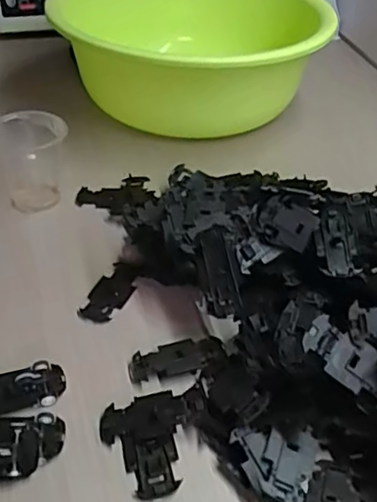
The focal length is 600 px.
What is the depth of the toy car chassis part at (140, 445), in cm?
36.6
